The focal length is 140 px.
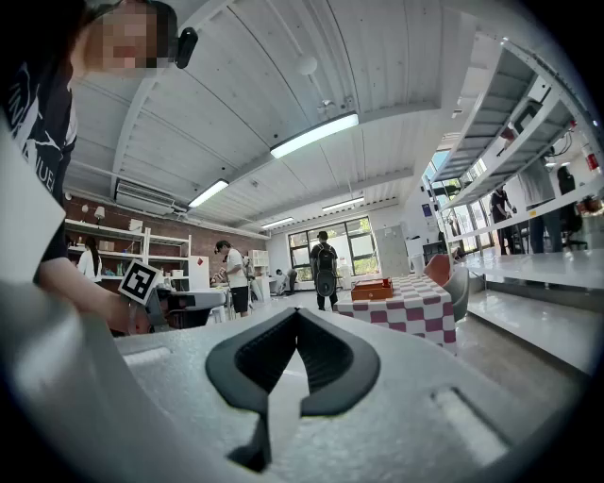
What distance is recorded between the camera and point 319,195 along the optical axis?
3.739m

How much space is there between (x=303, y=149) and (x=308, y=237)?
354.2 cm

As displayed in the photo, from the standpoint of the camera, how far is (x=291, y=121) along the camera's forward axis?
161.8 centimetres

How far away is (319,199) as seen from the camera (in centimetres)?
373.0

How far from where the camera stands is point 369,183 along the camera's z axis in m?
3.241

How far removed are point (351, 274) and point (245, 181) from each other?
4.581 meters

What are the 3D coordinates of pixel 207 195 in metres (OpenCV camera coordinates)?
(-1.768, -0.822, 2.366)

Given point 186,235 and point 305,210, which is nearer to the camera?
point 186,235

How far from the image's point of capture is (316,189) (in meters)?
3.509

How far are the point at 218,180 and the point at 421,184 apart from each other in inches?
248.58

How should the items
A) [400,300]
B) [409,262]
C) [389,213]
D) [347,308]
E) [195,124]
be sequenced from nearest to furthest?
[400,300] < [347,308] < [195,124] < [409,262] < [389,213]

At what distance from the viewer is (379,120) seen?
1.428 m

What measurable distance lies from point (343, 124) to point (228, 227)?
13.864 ft

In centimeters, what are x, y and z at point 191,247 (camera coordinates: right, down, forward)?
(-303.4, 24.0, 339.5)

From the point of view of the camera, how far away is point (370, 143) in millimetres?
2109

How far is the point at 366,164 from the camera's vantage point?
268.4 centimetres

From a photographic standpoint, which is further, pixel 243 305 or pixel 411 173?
pixel 411 173

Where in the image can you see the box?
[371,289]
